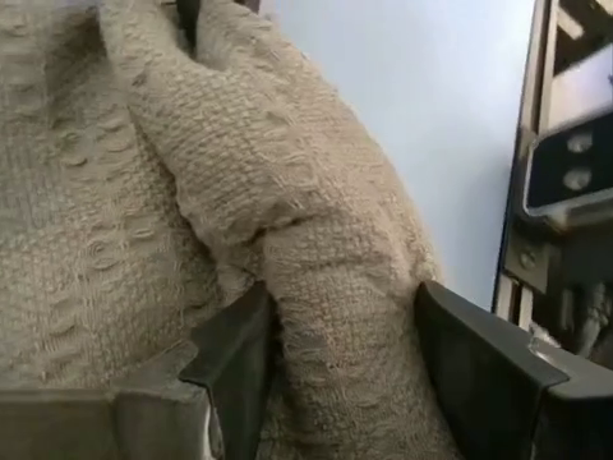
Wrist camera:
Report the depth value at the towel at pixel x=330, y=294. about 3.7 inches
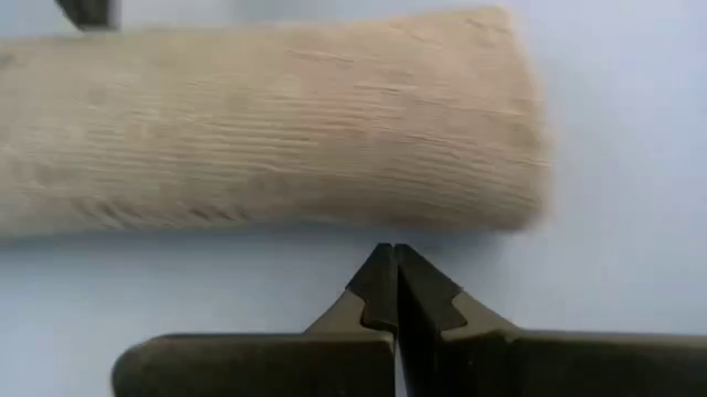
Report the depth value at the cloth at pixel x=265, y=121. about 3.8 inches
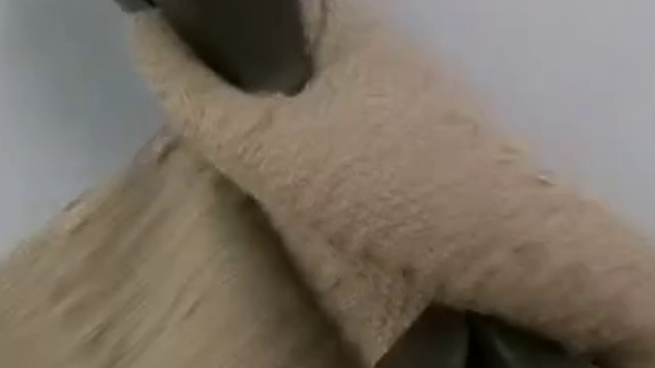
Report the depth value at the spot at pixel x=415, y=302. about 4.1 inches
